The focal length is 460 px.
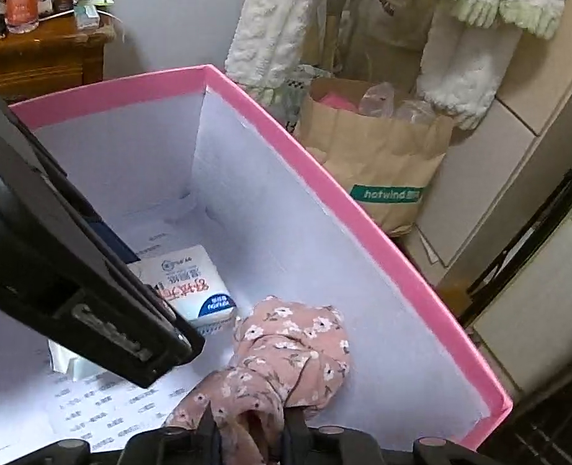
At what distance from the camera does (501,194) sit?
0.97m

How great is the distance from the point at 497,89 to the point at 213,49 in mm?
789

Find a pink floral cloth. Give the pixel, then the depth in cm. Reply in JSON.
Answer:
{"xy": [288, 356], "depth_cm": 14.6}

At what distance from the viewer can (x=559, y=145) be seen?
872 mm

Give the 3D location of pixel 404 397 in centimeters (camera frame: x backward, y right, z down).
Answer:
(-16.6, 4.6, 6.2)

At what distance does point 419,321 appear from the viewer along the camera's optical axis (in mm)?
154

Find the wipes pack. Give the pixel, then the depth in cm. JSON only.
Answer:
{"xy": [188, 285], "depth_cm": 19.6}

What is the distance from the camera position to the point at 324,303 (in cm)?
19.4

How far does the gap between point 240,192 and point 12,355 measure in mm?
141

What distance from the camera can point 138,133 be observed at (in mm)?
215

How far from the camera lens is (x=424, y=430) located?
0.522 feet

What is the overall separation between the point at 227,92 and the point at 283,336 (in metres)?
0.12

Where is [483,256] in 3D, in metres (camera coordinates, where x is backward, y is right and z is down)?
(-1.149, 0.524, 0.049)

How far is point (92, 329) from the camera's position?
0.09 metres

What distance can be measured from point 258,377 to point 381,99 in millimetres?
872

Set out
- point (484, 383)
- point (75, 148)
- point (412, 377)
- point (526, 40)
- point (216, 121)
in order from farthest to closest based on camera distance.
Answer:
point (526, 40) → point (216, 121) → point (75, 148) → point (412, 377) → point (484, 383)

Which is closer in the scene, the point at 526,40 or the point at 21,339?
the point at 21,339

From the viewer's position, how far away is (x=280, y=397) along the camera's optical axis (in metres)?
0.13

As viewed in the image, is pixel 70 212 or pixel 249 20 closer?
pixel 70 212
